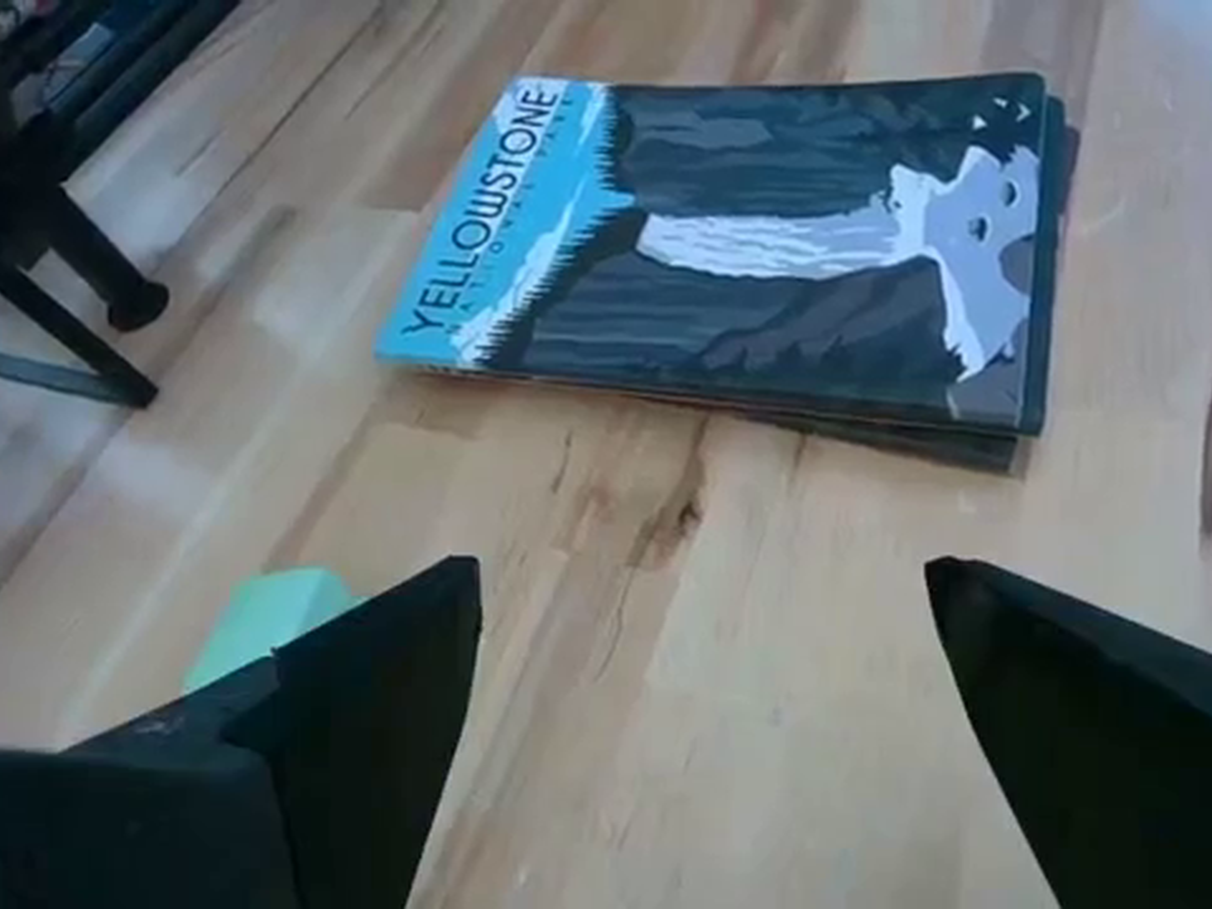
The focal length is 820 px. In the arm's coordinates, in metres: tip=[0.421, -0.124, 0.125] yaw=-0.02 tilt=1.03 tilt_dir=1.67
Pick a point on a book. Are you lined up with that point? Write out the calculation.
Book: at (761, 251)
Where the gripper would land if lowered straight down: (758, 832)
Offset right in the picture ~ 0.021 m
Offset up in the picture ~ 0.186 m
Picture right, in the arm's axes = (cos(yaw), sin(yaw)) = (cos(-0.02), sin(-0.02)) = (1.000, -0.020)
Picture up, in the arm's axes = (-sin(yaw), cos(yaw)) = (0.020, 1.000)
Move = offset right * picture right + offset up * picture up = 0.021 * (1.000, -0.020) + 0.186 * (0.020, 1.000) = (0.025, 0.186) m
New position = tip + move = (0.421, -0.124) + (0.025, 0.186) = (0.446, 0.062) m
Length of the move = sqrt(0.025**2 + 0.186**2) = 0.188 m
Lined up (within 0.02 m)? 0.188 >= 0.02, so no
